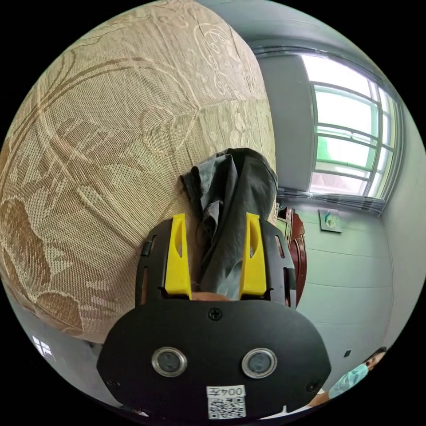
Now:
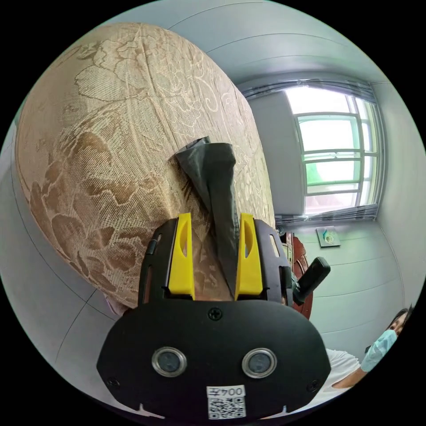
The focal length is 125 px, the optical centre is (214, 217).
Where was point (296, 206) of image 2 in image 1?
[301, 182]
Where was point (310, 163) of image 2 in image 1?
[323, 136]
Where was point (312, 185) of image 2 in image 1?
[321, 161]
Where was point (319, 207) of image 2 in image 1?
[325, 187]
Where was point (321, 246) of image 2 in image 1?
[321, 229]
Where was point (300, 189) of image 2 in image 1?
[308, 164]
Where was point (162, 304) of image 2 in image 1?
on the gripper
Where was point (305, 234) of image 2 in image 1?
[306, 212]
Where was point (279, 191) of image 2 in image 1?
[286, 161]
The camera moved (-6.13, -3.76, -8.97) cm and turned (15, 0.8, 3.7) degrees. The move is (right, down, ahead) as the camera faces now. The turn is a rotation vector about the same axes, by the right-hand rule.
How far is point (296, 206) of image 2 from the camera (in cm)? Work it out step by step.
Match in image 1: (301, 182)
Lens distortion: too large to triangulate
Depth by eye: about 246.8 cm
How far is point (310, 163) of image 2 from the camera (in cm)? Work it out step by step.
Match in image 1: (323, 136)
Lens distortion: too large to triangulate
Depth by eye: about 188.7 cm
